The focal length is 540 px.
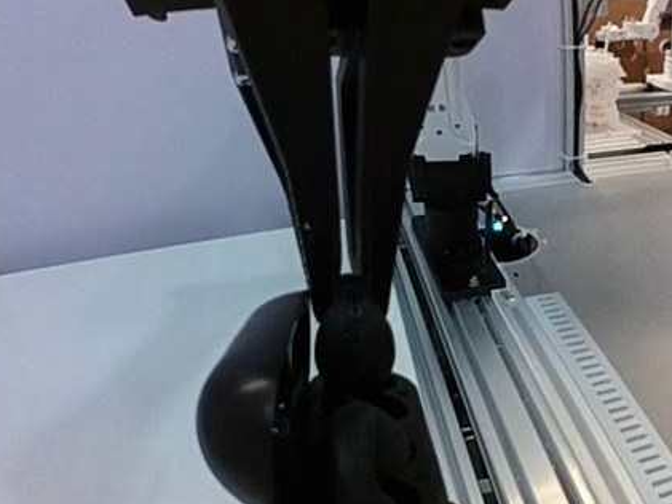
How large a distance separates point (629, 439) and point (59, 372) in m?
0.551

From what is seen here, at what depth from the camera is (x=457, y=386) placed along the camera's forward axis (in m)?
0.437

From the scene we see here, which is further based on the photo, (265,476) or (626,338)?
(626,338)

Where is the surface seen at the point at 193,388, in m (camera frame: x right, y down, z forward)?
(-0.133, 0.127, 0.486)

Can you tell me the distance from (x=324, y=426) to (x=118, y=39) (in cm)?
76.2

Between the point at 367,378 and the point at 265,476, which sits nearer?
the point at 265,476

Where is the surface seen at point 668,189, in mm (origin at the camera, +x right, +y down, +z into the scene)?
(497, -94, 704)

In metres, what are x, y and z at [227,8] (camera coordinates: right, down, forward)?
(-0.019, -0.042, 0.087)

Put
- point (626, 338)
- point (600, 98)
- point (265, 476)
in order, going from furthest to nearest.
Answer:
point (600, 98) → point (626, 338) → point (265, 476)

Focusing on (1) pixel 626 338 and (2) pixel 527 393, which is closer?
(2) pixel 527 393

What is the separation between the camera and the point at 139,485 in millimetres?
382

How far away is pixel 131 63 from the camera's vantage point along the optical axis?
71.1 cm

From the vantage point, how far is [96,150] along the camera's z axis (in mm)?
768

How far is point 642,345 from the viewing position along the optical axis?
1.408ft

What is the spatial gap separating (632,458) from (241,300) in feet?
1.443

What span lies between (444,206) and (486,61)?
11.62 inches

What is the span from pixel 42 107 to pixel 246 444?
2.731 feet

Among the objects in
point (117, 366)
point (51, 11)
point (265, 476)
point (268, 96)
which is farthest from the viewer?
point (51, 11)

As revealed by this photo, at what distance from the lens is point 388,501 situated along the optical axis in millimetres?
71

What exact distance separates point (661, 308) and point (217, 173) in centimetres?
61.9

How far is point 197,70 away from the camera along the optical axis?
0.722 metres

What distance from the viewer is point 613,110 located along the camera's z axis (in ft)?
3.296

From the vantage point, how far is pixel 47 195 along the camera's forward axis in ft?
2.608
